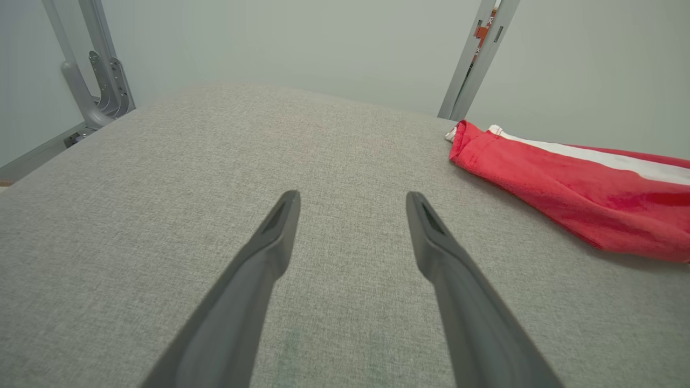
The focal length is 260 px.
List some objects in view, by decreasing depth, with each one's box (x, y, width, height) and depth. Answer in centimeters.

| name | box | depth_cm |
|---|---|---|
| grey metal bracket | [110, 57, 25, 61] | 82.8 |
| grey metal bracket | [89, 51, 30, 65] | 80.5 |
| grey metal bracket | [61, 61, 52, 68] | 73.3 |
| metal post | [438, 0, 57, 119] | 71.9 |
| metal post | [79, 0, 56, 116] | 67.6 |
| metal post | [450, 0, 70, 121] | 63.7 |

